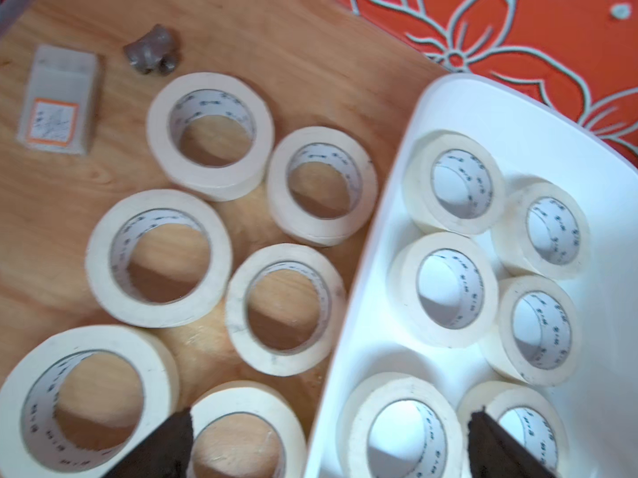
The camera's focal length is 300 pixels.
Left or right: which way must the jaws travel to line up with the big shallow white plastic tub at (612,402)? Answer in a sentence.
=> For alignment with the big shallow white plastic tub at (612,402), the direction of travel is right.
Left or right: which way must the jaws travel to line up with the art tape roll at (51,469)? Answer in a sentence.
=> For alignment with the art tape roll at (51,469), the direction of travel is left.
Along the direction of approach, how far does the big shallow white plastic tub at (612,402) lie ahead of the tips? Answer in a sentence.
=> The forward offset of the big shallow white plastic tub at (612,402) from the gripper's fingertips along the approach axis is 15.9 cm.
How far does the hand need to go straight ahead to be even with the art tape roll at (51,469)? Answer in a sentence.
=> The along-axis distance from the fingertips to the art tape roll at (51,469) works out to 6.7 cm.
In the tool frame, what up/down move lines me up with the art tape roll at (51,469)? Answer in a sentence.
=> The TCP, moving up or down in the gripper's frame to center on the art tape roll at (51,469), needs to go 14.0 cm down.
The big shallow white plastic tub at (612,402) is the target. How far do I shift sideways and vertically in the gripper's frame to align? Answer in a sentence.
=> To line the gripper up with the big shallow white plastic tub at (612,402) in its own frame, it should move 31.3 cm right and 19.1 cm down.
